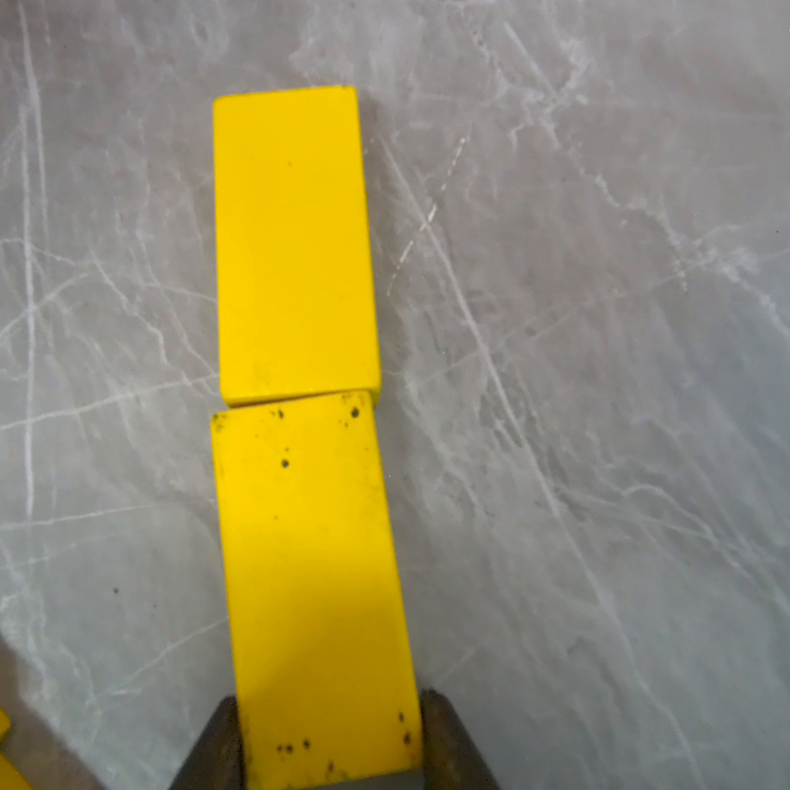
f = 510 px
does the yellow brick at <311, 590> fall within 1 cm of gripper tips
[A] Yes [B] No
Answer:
B
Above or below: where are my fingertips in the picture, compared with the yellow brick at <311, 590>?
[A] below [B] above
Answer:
A
